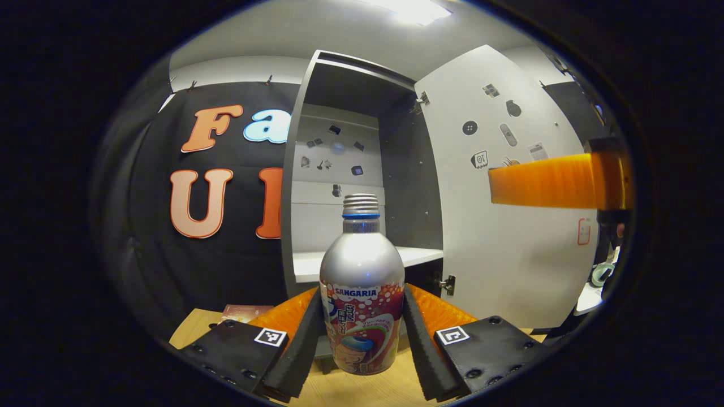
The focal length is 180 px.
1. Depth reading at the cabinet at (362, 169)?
646 millimeters.
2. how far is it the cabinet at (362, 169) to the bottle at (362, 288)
584 millimeters.
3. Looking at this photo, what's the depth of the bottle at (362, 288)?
101 millimeters.
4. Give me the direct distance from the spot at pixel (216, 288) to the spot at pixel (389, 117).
1030 millimeters.
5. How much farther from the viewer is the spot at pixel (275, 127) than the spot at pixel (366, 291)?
598 millimeters.
